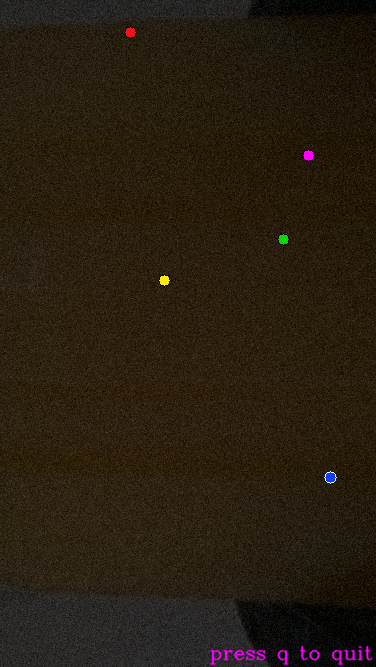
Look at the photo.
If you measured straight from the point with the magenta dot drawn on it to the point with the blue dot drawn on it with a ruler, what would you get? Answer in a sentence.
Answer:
They're about 1.4 inches apart.
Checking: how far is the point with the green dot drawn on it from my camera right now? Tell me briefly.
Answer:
3.0 inches.
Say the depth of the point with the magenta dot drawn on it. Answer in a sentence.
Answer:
Its depth is about 3.0 inches.
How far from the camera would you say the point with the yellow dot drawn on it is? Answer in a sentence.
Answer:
The camera is 3.0 inches from the point with the yellow dot drawn on it.
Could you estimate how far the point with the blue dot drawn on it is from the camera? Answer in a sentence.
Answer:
It's about 2.9 inches away.
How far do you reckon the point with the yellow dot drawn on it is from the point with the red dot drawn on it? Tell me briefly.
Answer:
Roughly 1.2 inches.
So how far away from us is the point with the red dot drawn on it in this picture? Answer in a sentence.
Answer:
That's 3.2 inches.
